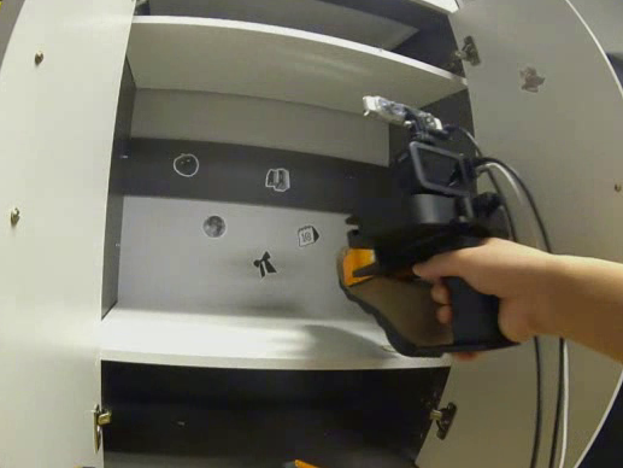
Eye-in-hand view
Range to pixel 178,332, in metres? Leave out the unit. 0.461
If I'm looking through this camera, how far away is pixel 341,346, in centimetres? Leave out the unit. 49.5
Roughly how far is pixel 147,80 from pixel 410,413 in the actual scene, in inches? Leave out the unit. 31.0
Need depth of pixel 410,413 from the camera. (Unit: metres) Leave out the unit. 0.557
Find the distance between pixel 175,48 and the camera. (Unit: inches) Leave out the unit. 19.7
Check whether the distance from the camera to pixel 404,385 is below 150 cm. Yep.
